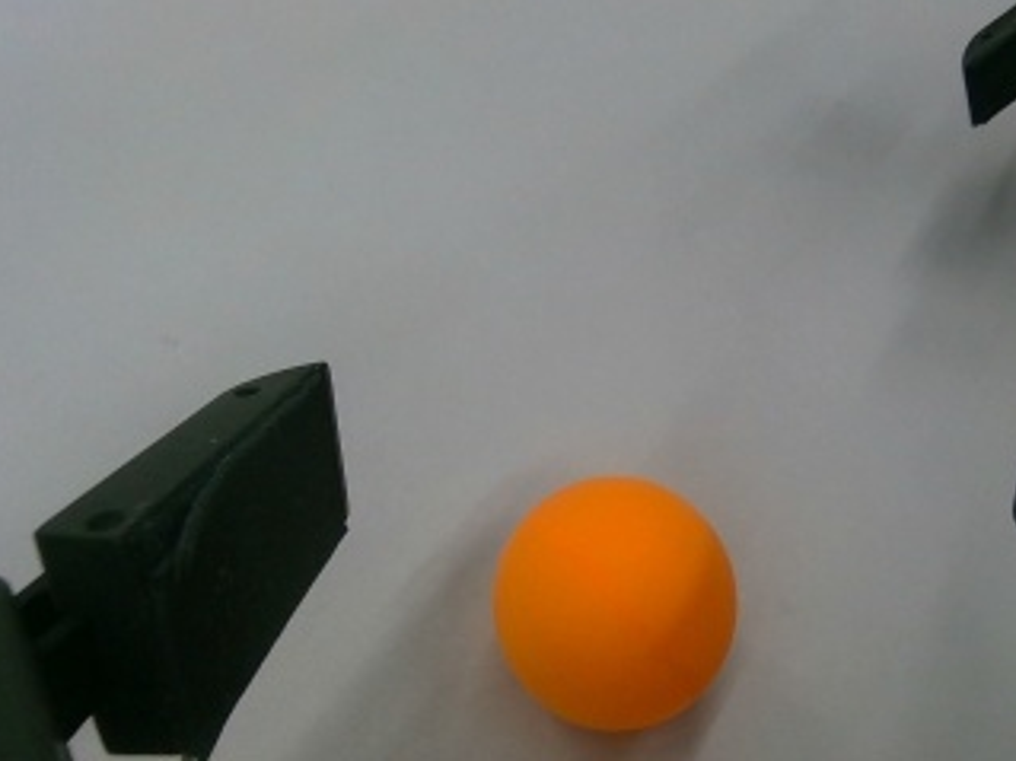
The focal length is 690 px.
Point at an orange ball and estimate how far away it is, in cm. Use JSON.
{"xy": [616, 581], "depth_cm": 10.1}
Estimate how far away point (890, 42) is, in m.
0.305
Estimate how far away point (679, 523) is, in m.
0.109
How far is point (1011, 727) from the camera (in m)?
0.134
